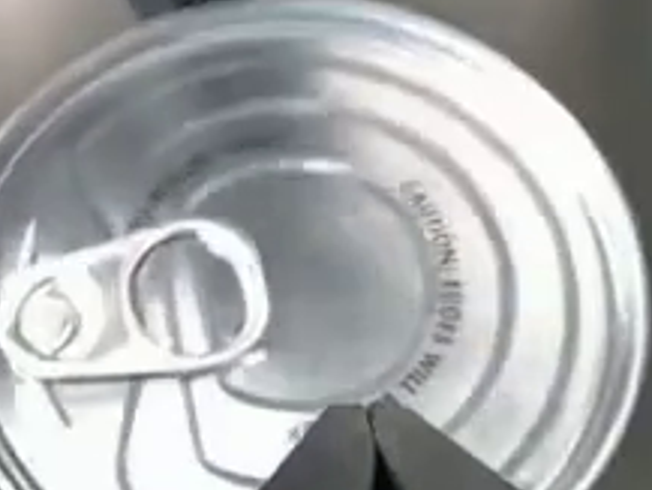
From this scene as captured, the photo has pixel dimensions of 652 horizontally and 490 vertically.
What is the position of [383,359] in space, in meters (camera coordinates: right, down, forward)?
(0.006, 0.013, 0.113)

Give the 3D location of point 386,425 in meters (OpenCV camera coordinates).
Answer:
(0.006, 0.018, 0.099)

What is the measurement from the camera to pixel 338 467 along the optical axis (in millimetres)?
86

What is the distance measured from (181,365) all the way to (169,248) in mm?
15

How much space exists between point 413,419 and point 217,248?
0.032 meters

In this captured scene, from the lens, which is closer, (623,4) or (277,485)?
(277,485)

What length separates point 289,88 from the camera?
125 mm

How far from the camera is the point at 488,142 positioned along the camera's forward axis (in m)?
0.124

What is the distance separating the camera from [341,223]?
0.391ft

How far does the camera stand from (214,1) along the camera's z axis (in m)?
0.137

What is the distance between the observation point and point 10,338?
4.23 inches

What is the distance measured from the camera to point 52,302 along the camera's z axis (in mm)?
110

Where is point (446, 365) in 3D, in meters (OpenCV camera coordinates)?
(0.014, 0.014, 0.113)

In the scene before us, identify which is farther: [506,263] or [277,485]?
[506,263]

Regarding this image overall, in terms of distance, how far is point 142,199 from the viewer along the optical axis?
0.119 meters

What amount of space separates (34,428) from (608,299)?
68 millimetres

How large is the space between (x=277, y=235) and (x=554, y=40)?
0.083m

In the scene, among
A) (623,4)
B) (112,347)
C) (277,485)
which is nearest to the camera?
(277,485)

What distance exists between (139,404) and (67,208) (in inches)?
1.05

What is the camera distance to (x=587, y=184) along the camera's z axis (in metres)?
0.121

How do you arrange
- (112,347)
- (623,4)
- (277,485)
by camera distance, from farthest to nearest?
1. (623,4)
2. (112,347)
3. (277,485)
